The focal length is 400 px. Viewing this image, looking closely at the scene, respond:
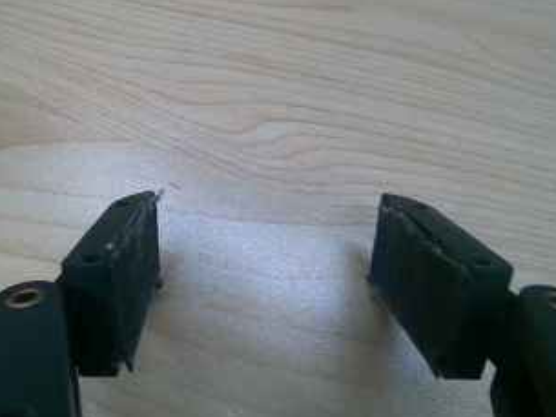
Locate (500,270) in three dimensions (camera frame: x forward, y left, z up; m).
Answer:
(0.065, -0.034, -0.010)

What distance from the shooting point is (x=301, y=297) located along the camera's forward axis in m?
0.105

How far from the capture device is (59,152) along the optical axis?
0.389 feet

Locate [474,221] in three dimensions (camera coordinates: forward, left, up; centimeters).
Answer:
(12.3, -5.7, -0.4)

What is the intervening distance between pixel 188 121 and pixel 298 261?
5.9 cm

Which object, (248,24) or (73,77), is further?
(248,24)

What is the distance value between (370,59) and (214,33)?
0.060 meters

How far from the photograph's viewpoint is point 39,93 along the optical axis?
0.129 m

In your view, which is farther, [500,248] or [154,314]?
[500,248]

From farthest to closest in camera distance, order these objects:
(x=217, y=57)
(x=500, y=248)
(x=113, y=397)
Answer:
(x=217, y=57), (x=500, y=248), (x=113, y=397)

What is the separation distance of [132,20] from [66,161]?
70 millimetres

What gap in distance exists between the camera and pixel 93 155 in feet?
0.391

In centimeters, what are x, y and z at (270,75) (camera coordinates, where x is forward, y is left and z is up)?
(14.3, 0.3, 4.8)

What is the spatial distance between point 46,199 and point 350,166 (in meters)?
0.093

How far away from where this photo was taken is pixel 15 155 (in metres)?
0.116

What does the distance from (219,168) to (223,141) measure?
0.42 inches

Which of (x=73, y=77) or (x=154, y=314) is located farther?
(x=73, y=77)

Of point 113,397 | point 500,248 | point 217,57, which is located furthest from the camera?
point 217,57

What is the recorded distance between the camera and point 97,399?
0.287 ft

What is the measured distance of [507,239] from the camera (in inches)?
4.75

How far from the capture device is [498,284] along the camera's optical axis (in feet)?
0.217

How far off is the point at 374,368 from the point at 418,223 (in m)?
0.040

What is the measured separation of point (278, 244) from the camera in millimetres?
112
